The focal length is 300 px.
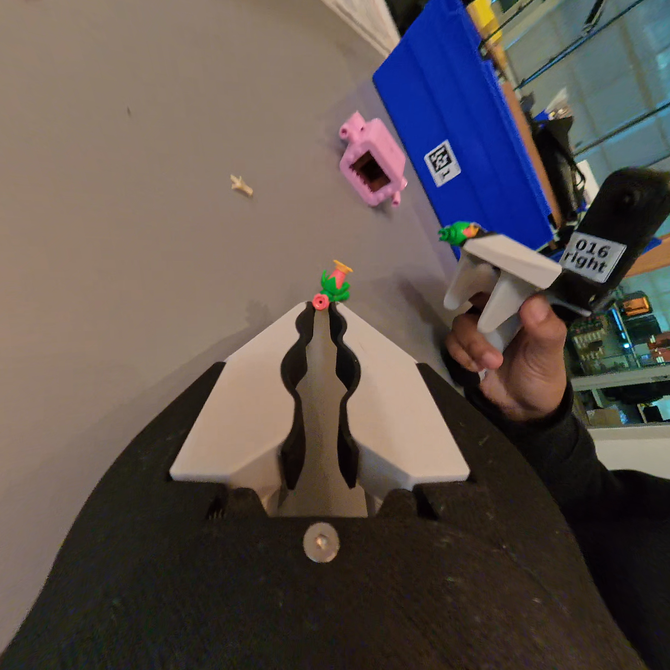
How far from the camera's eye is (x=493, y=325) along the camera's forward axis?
0.21m

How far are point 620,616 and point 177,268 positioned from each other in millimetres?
346

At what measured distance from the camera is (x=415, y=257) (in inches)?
12.37

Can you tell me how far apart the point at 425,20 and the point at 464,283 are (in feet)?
0.98

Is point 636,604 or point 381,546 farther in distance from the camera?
point 636,604

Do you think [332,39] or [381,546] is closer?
[381,546]

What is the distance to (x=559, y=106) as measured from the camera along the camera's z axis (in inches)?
77.54

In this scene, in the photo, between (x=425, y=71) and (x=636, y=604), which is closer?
(x=636, y=604)

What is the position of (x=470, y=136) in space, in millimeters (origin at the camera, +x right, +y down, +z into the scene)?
(150, -219, 342)

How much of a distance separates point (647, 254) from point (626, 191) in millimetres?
2681

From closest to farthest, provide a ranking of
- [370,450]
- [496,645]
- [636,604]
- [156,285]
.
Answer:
[496,645], [370,450], [156,285], [636,604]

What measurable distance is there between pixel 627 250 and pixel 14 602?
1.189ft

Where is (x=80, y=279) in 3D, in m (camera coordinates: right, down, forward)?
(-0.087, -0.019, 0.101)

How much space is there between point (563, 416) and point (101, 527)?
32.7 cm

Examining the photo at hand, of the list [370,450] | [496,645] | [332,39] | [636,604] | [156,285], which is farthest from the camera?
[332,39]

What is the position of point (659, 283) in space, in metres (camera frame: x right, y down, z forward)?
(5.017, -0.793, 4.865)

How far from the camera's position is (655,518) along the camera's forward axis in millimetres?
287

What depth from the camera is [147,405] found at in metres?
0.10

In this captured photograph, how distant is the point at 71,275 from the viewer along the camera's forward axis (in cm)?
10.0

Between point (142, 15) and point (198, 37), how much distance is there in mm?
32

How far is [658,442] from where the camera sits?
228.4cm

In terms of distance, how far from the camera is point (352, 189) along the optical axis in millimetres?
258

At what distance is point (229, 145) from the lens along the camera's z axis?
6.71 inches
